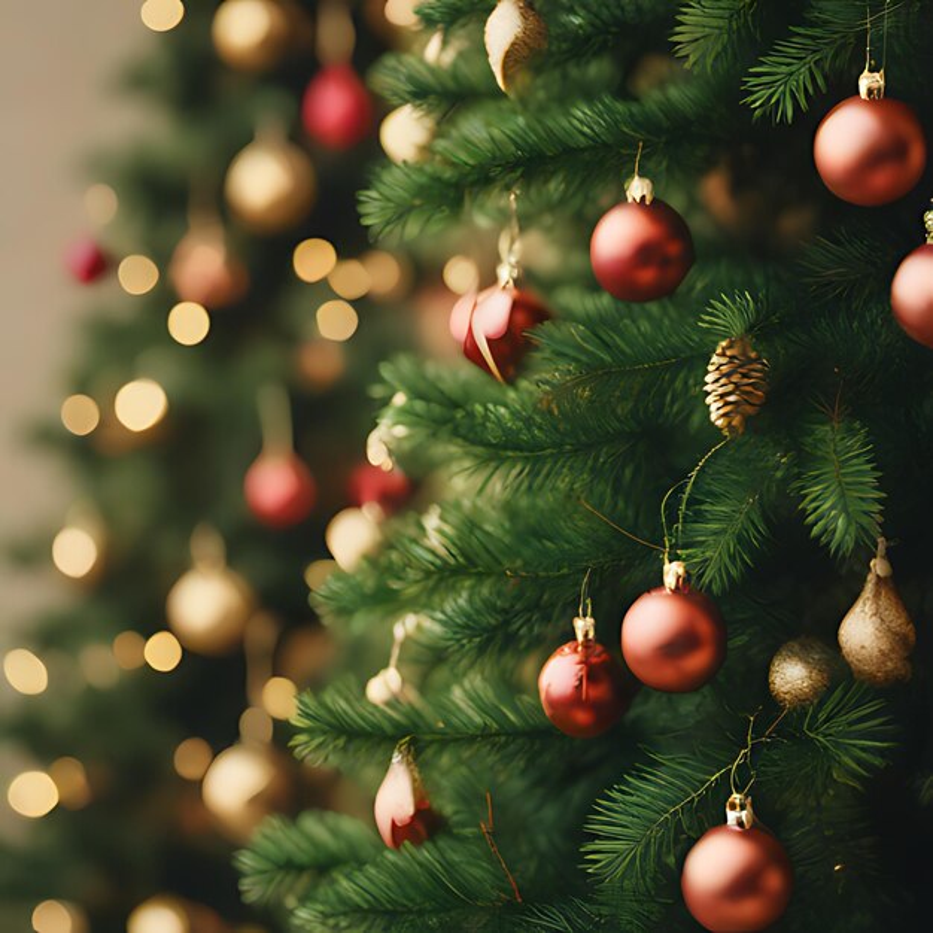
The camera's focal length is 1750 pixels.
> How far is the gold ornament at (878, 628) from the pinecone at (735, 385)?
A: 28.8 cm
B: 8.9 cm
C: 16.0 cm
C: 16.0 cm
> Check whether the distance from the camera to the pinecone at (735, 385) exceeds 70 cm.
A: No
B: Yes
B: Yes
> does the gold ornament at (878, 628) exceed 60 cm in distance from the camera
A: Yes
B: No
A: Yes
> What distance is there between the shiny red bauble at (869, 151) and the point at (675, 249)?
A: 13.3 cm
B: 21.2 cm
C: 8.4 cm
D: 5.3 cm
A: 13.3 cm
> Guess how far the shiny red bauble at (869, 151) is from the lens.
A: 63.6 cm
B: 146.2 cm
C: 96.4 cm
C: 96.4 cm
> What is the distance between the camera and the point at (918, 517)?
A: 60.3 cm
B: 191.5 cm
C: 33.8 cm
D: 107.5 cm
D: 107.5 cm
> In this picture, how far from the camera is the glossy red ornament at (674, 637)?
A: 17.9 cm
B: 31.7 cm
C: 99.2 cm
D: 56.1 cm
C: 99.2 cm
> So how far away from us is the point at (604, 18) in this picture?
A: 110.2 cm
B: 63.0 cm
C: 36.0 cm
A: 110.2 cm
